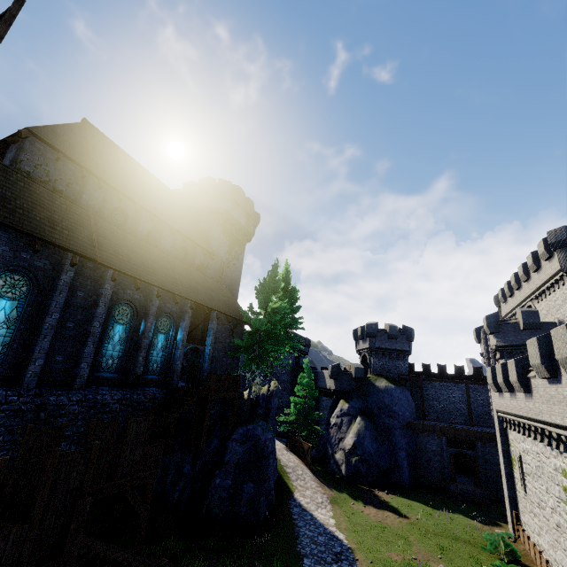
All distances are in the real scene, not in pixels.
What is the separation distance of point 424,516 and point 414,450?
876cm

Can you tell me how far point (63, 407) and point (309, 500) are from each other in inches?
774

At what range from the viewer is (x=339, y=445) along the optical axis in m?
31.9

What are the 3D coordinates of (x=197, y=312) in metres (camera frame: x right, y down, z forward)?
(-6.42, 2.14, 21.06)

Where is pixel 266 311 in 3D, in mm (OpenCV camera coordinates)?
(-1500, 2422, 24609)

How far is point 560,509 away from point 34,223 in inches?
1108

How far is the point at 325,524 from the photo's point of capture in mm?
19641

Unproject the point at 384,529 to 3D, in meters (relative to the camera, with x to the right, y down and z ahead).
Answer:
(7.04, 17.07, 19.69)

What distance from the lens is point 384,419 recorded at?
32.1m

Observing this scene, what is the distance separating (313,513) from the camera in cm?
2097

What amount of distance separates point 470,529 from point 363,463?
9.99 metres

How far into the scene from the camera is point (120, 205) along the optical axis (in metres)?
19.0

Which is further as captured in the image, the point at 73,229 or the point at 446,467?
the point at 446,467

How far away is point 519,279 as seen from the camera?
33562 millimetres

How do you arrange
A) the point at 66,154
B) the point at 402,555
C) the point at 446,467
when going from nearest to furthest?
1. the point at 66,154
2. the point at 402,555
3. the point at 446,467

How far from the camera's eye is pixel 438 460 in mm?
29375

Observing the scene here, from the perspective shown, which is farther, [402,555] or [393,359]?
[393,359]

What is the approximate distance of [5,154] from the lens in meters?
15.3

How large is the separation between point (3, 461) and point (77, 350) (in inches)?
354

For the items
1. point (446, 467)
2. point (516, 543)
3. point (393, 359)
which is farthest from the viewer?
point (393, 359)

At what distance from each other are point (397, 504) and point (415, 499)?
124 inches

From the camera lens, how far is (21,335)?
37.7ft

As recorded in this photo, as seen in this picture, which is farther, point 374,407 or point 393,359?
point 393,359
